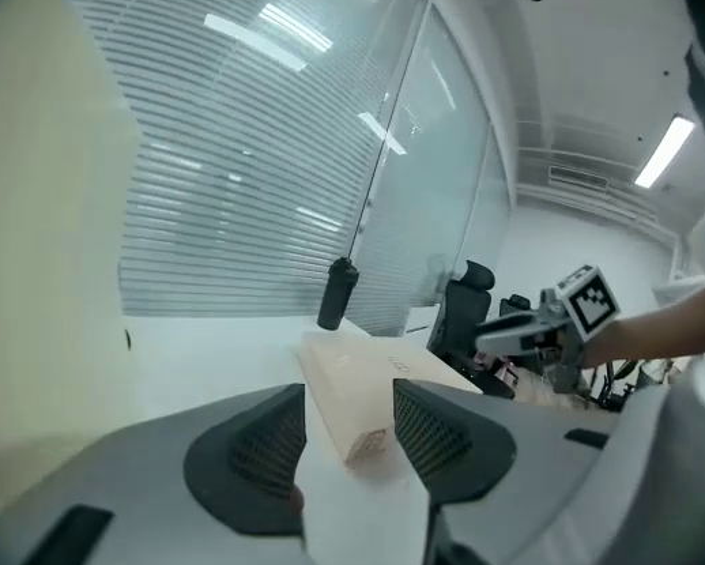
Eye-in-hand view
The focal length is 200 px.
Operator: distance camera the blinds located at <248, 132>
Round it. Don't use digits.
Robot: Thirty-seven centimetres
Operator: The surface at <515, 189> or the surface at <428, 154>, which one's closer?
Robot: The surface at <428, 154>
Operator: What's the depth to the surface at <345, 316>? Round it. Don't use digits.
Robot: Seventy-nine centimetres
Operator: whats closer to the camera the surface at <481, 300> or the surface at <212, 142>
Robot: The surface at <212, 142>
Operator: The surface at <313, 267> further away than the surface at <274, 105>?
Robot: Yes
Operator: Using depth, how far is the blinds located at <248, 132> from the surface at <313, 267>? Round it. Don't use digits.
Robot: Forty centimetres
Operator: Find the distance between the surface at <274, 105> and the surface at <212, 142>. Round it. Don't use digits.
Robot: Eighteen centimetres
